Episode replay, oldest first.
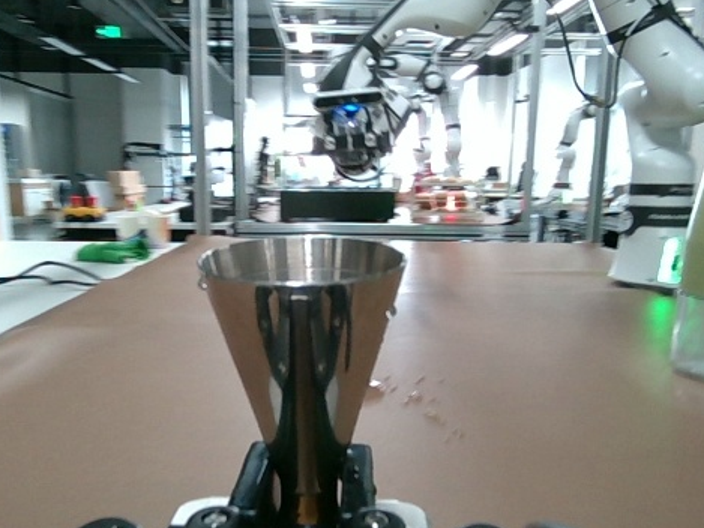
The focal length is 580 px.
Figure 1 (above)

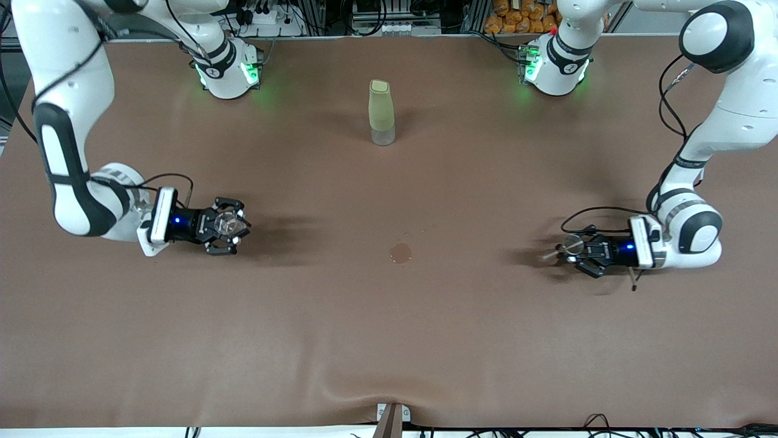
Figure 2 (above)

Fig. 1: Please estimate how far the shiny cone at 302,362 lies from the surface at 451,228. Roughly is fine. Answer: 228 cm
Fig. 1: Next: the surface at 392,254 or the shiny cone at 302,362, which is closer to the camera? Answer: the shiny cone at 302,362
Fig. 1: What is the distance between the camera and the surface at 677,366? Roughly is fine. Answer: 61 cm
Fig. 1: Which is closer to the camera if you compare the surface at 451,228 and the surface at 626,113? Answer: the surface at 626,113
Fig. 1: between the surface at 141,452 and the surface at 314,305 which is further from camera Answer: the surface at 141,452
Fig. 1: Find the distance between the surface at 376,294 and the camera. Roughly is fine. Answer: 12 cm
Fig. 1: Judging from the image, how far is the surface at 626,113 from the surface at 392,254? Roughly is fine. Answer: 104 cm
